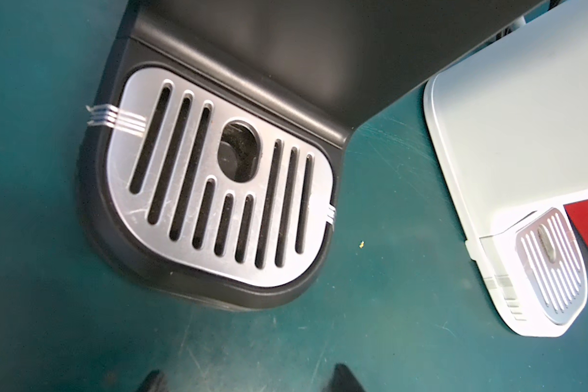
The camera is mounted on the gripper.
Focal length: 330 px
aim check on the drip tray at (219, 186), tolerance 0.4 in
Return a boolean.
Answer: false
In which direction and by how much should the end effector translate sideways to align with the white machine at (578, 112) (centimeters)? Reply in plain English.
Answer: With respect to the gripper tips, the lateral displacement of the white machine at (578, 112) is 17.2 cm to the right.
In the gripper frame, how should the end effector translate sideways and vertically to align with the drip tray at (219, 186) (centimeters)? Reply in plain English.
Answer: The sideways and vertical offset from the gripper's axis to the drip tray at (219, 186) is 1.2 cm to the left and 2.2 cm up.
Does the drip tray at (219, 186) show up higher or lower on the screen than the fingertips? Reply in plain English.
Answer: In the photo, the drip tray at (219, 186) appears higher than the fingertips.
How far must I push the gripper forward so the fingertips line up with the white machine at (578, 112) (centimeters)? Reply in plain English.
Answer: To be level with the white machine at (578, 112), the gripper must still advance 10.2 cm.
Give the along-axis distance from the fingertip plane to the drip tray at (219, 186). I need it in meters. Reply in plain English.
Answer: Ignoring sideways offset, the drip tray at (219, 186) is ahead of the fingertips along the approach axis by 0.055 m.
